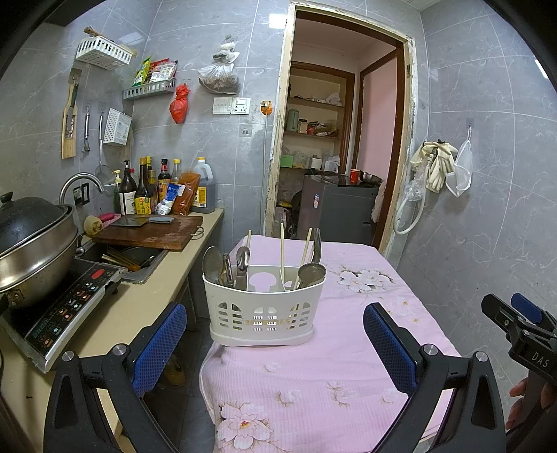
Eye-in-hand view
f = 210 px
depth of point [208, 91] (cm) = 77.7
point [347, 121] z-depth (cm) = 191.3
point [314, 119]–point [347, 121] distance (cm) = 36.7
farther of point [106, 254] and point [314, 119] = point [314, 119]
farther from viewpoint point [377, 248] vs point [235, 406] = point [377, 248]
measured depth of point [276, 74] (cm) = 77.3
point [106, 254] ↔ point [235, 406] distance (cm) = 68.7
